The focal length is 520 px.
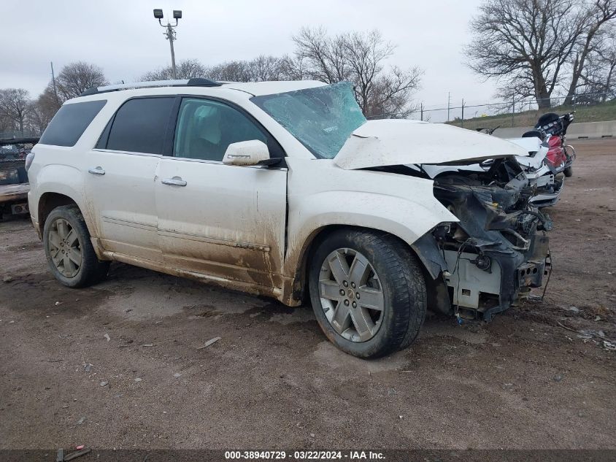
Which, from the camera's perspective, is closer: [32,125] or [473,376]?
[473,376]

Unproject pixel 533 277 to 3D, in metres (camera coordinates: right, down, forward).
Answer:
(1.47, 0.30, 3.38)

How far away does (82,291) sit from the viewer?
5.29 m

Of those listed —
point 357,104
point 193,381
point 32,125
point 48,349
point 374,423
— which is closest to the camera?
point 374,423

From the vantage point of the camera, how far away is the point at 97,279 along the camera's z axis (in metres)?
5.35

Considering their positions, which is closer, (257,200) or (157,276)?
(257,200)

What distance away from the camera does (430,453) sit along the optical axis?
2.54 m

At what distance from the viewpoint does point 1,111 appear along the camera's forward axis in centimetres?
7728

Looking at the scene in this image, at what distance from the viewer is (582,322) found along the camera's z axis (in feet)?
12.9

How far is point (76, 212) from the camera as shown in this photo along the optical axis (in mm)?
5134

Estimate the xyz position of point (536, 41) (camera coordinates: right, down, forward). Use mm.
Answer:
(18660, -15527, 42549)

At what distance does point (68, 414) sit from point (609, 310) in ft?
13.0

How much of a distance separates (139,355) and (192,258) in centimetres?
86

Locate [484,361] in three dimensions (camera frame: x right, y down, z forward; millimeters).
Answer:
(1155, 856, 3409)

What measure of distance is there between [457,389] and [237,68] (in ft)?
189

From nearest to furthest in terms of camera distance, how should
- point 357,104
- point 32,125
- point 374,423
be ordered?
point 374,423
point 357,104
point 32,125

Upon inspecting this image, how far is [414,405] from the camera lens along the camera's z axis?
2947 mm

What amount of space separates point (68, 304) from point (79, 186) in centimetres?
112

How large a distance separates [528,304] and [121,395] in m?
3.19

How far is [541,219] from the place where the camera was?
3587 mm

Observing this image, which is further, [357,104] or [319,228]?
[357,104]

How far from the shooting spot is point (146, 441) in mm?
2721

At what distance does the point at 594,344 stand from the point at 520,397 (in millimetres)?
975
